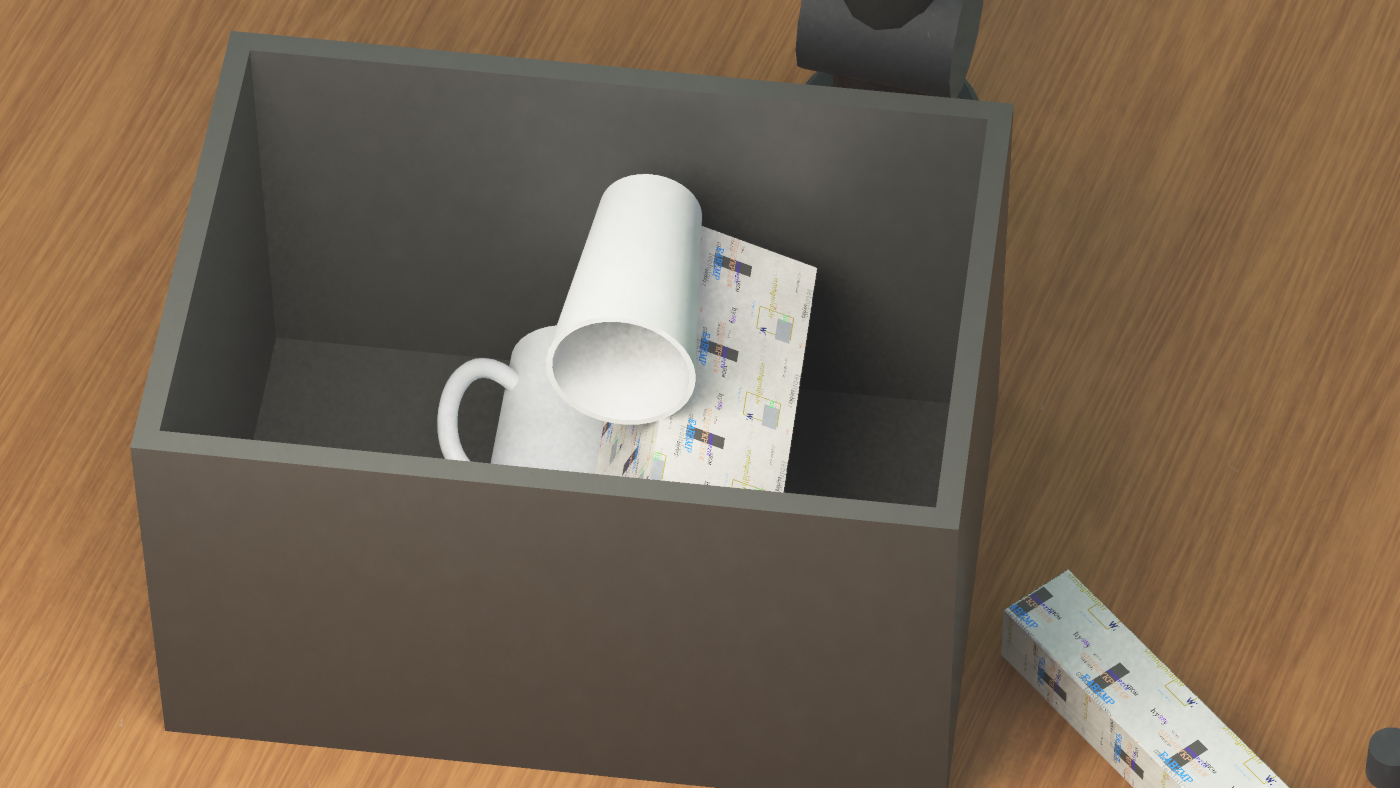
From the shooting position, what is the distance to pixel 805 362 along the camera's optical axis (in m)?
3.051

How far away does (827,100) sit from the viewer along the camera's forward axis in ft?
9.515

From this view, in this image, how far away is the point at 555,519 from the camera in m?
2.768

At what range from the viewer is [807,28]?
3.060 m

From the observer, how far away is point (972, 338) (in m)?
2.807

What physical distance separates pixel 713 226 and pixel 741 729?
0.862 feet

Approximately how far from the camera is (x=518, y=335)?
10.053ft

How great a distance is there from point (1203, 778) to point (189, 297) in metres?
0.530

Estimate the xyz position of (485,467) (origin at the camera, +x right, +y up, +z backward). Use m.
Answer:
(-0.098, -0.033, -2.760)

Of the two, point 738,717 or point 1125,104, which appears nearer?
point 738,717

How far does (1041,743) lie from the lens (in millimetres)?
2932

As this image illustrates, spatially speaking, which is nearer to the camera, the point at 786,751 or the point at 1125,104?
the point at 786,751

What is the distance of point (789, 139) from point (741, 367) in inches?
4.46

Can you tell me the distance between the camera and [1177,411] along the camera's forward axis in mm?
3062

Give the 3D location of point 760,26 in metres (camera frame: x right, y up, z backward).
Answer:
(0.032, 0.196, -3.229)

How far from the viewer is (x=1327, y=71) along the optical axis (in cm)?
320.7

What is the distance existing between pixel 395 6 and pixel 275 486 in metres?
0.527

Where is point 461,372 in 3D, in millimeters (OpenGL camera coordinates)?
(-117, 11, -2981)

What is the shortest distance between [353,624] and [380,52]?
0.925 ft

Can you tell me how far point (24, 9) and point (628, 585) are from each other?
2.041ft
